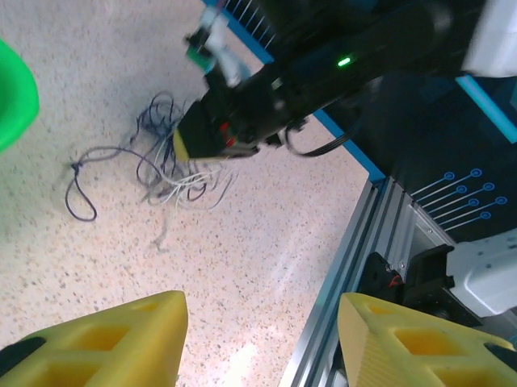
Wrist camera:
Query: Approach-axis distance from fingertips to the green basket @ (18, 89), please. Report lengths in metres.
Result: 0.164
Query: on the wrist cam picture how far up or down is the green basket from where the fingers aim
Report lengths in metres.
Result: up 0.038
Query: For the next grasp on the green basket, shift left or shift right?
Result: left
